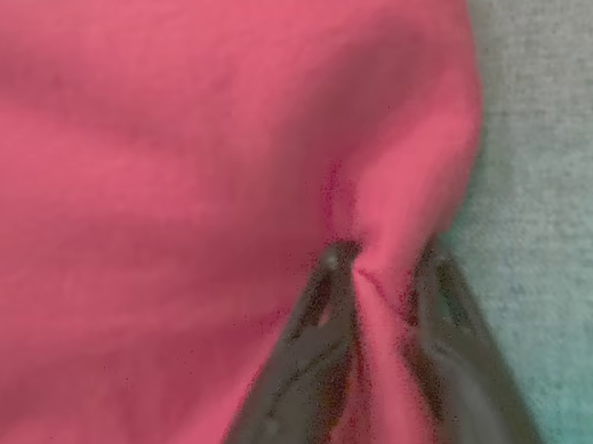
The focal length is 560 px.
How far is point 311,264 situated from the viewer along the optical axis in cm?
9.9

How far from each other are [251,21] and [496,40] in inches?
1.96

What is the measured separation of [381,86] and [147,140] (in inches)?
1.67

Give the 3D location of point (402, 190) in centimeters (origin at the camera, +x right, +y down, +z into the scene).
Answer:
(1.8, -0.5, 9.3)

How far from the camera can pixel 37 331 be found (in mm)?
102

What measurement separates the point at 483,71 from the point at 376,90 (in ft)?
0.091

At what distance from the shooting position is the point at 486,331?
0.073 metres

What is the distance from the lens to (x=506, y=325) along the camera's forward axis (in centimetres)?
8.7

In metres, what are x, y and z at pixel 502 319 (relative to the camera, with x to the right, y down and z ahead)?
(0.033, 0.016, 0.088)

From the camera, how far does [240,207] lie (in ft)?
0.316

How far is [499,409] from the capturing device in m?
0.063

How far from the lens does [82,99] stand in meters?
0.112

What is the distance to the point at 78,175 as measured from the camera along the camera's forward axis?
0.352 ft

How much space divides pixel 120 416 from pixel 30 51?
0.073 metres

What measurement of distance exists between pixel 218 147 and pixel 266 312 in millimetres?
29

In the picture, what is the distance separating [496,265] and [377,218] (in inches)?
0.85

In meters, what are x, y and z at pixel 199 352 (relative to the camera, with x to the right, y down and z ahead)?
(-0.016, 0.022, 0.097)

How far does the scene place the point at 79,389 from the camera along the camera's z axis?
9.9 cm

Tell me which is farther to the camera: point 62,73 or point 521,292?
point 62,73

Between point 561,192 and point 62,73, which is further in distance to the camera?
point 62,73
